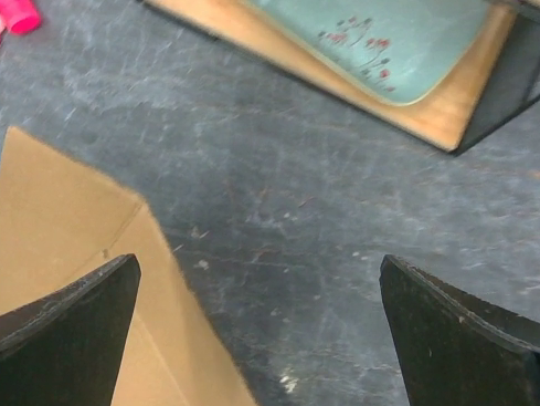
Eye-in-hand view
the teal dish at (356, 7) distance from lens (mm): 349
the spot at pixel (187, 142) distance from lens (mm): 345
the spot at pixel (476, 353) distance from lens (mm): 85
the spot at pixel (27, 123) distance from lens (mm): 343
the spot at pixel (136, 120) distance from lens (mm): 347
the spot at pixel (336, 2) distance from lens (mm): 348
